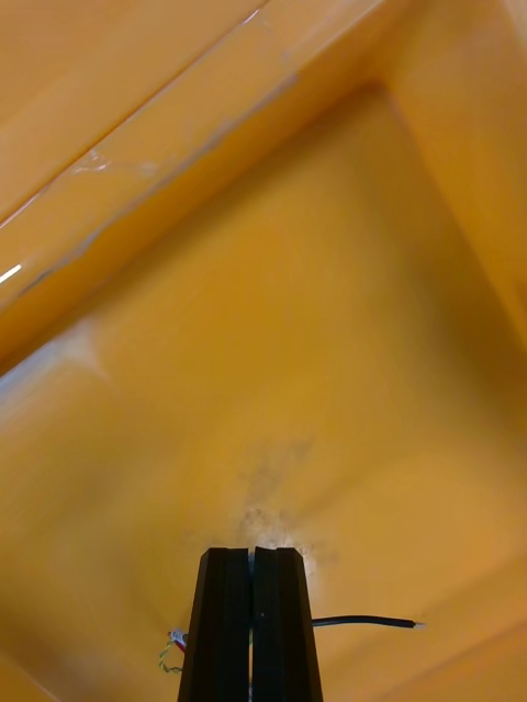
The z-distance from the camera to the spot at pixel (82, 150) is 9.9 cm.
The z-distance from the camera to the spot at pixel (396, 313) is 17.9 cm.
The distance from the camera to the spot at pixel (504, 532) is 21.1 cm.
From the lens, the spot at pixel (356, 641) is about 22.8 cm away.
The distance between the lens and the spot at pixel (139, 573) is 21.1 cm.
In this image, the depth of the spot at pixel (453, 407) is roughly 19.1 cm.
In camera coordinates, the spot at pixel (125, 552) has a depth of 20.8 cm.
